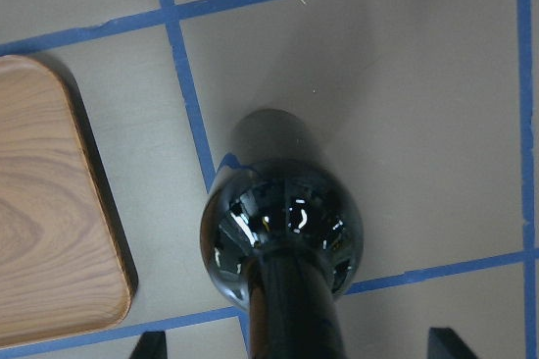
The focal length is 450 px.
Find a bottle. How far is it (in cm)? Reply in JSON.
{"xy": [281, 237], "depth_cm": 17.3}
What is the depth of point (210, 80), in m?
0.321
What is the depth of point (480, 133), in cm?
33.5
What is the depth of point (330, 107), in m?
0.328
